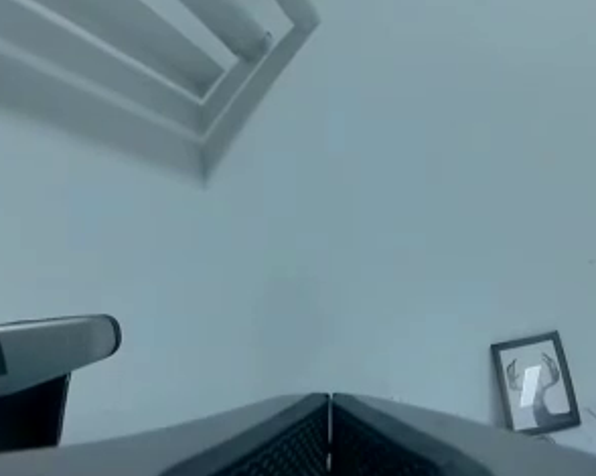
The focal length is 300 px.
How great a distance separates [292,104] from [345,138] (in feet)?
0.730

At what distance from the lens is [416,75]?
698 millimetres

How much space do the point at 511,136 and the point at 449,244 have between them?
284mm

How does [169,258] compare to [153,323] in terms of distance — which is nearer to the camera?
[153,323]

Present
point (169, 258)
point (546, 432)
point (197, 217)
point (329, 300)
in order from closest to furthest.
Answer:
point (546, 432)
point (329, 300)
point (169, 258)
point (197, 217)

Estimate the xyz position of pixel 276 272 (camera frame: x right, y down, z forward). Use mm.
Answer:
(-58, 93, 824)

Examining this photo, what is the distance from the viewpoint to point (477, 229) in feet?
1.928

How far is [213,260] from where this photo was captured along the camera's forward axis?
3.096 ft

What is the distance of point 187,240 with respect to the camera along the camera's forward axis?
35.65 inches

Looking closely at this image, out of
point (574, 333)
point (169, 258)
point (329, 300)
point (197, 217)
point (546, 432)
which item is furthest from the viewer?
point (197, 217)

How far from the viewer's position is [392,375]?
24.98 inches

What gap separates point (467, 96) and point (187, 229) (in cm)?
84.8

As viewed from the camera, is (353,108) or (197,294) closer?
(353,108)

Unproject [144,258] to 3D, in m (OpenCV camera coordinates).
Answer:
(-0.402, 0.052, 0.771)

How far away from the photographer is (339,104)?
80.0 centimetres

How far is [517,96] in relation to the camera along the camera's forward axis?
564 millimetres

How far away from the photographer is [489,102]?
0.598 meters

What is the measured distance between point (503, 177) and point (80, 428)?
1.045 m

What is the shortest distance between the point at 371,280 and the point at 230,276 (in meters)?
0.428

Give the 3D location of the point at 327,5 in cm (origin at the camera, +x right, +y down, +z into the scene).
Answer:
(8.2, -77.6, 87.8)

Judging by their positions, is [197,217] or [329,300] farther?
[197,217]

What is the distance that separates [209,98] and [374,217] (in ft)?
2.564

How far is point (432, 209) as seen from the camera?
642mm
